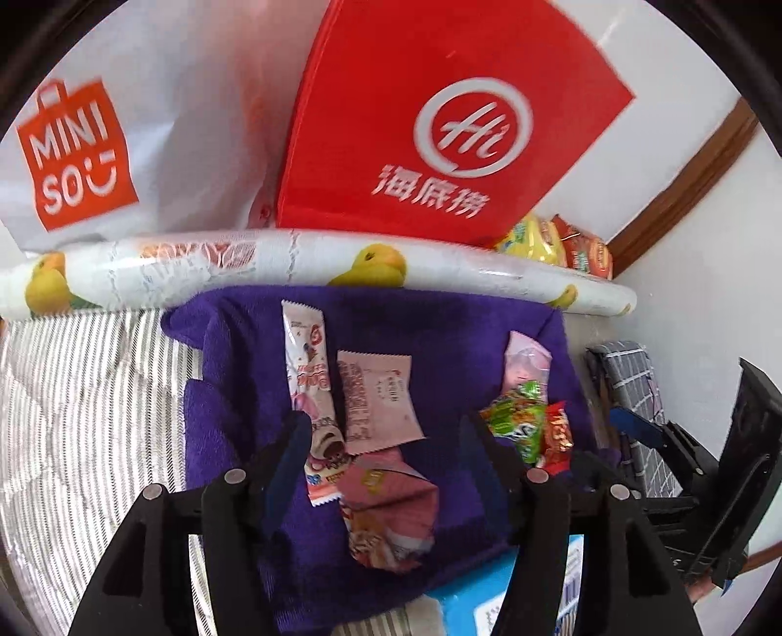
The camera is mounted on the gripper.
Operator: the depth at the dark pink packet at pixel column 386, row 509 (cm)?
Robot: roughly 13 centimeters
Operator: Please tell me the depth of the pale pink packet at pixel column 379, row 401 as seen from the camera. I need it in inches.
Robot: roughly 8 inches
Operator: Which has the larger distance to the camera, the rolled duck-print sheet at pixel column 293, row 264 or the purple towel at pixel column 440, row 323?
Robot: the purple towel
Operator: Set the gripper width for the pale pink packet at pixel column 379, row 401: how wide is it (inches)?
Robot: roughly 2 inches
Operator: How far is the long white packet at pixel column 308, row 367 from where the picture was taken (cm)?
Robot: roughly 18 centimeters
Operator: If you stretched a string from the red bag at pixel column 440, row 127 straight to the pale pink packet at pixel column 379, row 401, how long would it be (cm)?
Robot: roughly 19 centimeters
